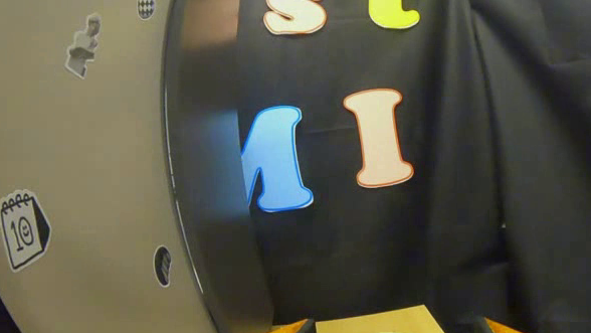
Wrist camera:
What distance separates pixel <227, 22> from the camera?
about 0.549 meters
which is deeper pixel <248, 52> or pixel <186, 102>
pixel <248, 52>
Is pixel <519, 263> nearer the camera than pixel <164, 232> is? Answer yes or no.
no
Pixel <358, 84> — depth?
about 0.847 meters
Guess how far pixel <223, 198> is from the lens.
about 0.497 meters
